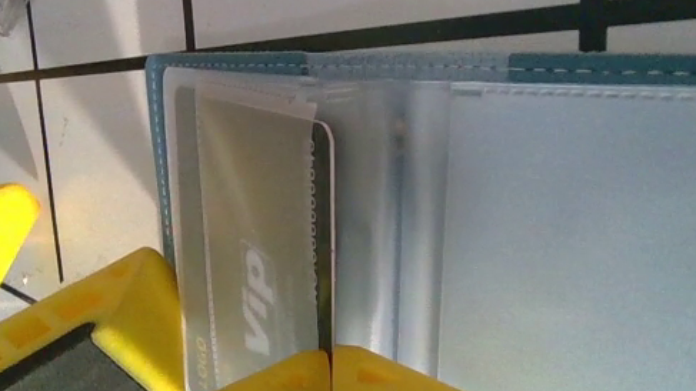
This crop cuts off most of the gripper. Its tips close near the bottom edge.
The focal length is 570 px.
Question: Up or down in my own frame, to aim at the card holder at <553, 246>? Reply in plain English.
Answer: Up, in the camera frame.

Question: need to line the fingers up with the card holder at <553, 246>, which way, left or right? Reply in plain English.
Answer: I'd say right.

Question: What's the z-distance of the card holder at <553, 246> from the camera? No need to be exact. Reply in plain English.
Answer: Approximately 9 centimetres.

